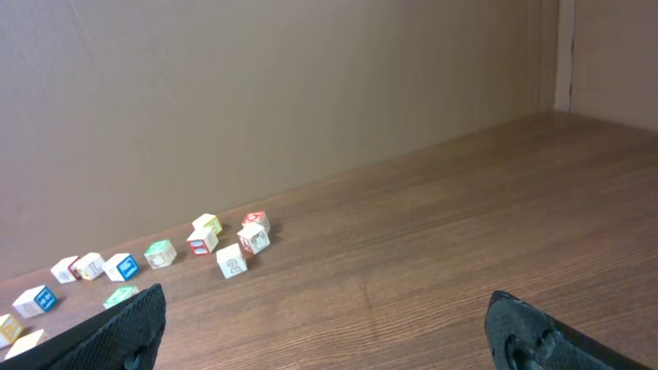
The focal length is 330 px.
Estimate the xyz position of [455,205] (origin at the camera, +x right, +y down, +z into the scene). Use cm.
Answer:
(17.5, 2.8, 44.8)

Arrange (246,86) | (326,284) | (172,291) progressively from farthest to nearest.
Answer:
(246,86), (172,291), (326,284)

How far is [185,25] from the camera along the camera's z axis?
1.634 ft

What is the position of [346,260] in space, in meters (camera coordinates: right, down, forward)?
(0.026, 0.093, 0.407)

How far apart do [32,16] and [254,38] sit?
0.305 meters

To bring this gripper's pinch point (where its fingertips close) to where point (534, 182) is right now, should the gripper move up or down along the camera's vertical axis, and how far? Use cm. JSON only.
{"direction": "up", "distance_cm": 3.7}

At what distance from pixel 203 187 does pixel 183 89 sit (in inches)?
6.89

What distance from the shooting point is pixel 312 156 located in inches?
24.38

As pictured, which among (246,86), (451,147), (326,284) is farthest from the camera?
(451,147)

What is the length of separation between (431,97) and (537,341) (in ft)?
1.926

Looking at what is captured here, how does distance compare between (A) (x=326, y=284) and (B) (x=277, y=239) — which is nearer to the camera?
(A) (x=326, y=284)

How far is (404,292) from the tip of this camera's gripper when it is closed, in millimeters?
267

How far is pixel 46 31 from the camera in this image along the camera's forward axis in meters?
0.473

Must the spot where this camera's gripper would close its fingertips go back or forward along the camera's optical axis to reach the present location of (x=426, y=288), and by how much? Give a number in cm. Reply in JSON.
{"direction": "forward", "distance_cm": 24.0}

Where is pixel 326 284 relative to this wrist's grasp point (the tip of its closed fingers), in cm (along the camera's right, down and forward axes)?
(0.1, 7.9, 28.4)

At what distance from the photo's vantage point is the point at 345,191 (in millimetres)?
566

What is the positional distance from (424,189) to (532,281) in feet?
0.714

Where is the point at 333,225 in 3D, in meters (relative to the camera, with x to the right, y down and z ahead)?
(0.011, 0.060, 0.484)

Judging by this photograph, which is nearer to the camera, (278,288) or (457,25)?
(278,288)

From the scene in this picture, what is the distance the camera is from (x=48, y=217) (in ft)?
1.931

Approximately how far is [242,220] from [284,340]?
11.25 inches

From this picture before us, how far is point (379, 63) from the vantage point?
0.569 metres

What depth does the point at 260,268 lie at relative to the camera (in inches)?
17.27

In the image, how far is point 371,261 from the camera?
0.393m

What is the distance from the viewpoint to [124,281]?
1.640 ft

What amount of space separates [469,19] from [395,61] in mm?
144
